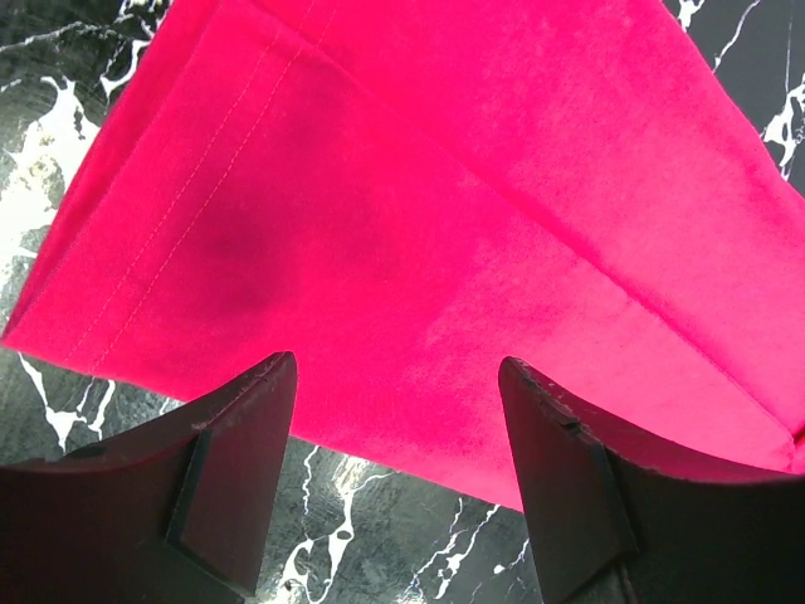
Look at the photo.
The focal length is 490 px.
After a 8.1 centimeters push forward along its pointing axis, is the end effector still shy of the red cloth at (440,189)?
nope
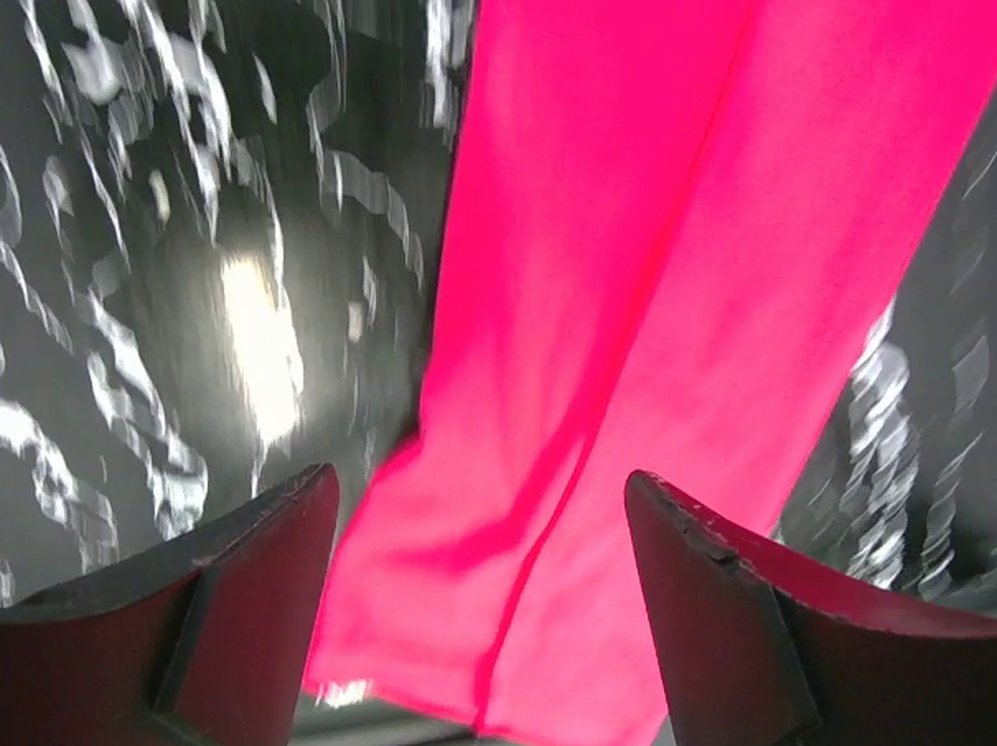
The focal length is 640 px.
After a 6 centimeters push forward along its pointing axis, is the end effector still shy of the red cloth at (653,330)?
yep
